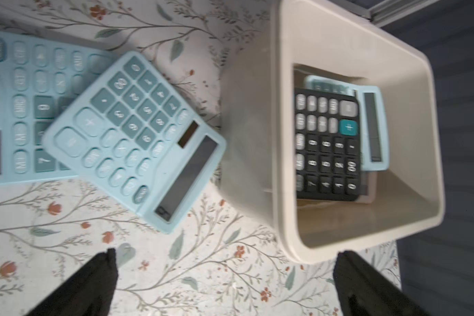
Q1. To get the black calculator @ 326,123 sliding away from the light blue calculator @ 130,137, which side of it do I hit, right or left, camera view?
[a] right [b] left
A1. [b]

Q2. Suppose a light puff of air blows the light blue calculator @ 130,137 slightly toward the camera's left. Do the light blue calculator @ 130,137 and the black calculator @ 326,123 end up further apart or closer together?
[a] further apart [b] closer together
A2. [a]

